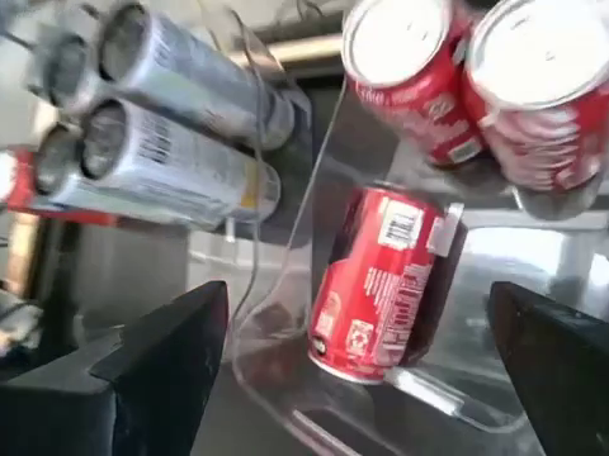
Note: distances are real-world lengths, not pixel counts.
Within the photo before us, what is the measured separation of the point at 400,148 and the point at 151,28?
19.1 centimetres

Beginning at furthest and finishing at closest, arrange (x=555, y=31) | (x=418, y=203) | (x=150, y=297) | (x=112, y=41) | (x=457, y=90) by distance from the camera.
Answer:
1. (x=150, y=297)
2. (x=112, y=41)
3. (x=418, y=203)
4. (x=457, y=90)
5. (x=555, y=31)

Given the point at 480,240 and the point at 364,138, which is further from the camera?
the point at 364,138

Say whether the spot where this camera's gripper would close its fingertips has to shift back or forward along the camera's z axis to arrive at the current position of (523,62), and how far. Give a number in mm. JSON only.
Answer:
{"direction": "forward", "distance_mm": 50}

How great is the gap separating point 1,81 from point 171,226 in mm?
3385

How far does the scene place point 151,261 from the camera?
1.535 ft

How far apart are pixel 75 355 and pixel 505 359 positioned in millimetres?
90

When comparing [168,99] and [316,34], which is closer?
[168,99]

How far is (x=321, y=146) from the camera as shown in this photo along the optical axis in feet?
1.189

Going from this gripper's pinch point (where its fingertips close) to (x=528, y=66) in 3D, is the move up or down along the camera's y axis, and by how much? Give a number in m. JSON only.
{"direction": "up", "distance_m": 0.083}

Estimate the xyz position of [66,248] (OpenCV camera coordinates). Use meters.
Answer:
(-0.321, 0.029, 0.564)

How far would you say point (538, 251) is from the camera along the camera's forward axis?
0.257 meters

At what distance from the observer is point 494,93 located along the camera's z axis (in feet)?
0.536

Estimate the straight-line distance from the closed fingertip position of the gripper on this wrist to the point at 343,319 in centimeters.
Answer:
14.4

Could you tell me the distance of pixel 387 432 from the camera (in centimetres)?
29.2

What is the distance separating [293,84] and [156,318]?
32.5 cm

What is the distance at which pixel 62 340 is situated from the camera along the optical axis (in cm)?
54.4

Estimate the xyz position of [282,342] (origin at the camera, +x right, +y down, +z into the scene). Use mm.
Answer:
(-19, 99, 353)

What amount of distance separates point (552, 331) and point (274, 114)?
306 millimetres

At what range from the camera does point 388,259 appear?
0.242 meters

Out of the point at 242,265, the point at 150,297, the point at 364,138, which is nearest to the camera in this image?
the point at 364,138

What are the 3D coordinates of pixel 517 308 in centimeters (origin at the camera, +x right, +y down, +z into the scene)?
(4.8, 1.8, 9.0)

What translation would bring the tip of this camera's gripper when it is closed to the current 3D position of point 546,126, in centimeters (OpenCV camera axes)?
(8.3, -6.1, 5.4)

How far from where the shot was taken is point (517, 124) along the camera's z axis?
16.6cm

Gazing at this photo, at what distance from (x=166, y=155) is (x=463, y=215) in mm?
205

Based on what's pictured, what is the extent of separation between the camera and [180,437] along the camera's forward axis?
0.081 meters
